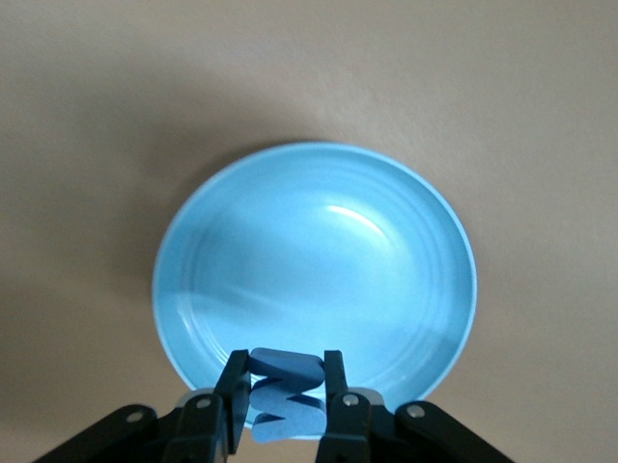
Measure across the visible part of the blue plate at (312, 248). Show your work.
True size ≈ 19.0 cm
Edge pixels: (158, 253), (476, 289)
Size in pixels = √((476 - 158)² + (289 - 253)²) = 320 px
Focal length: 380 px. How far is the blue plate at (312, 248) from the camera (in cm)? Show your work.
Depth = focal length × true size / size in pixels = 380 × 19.0 / 320 = 22.6 cm
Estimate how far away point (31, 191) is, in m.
0.224
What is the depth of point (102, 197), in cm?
22.7
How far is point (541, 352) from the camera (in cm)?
27.2
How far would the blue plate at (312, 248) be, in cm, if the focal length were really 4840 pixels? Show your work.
Depth = focal length × true size / size in pixels = 4840 × 19.0 / 320 = 287.4 cm
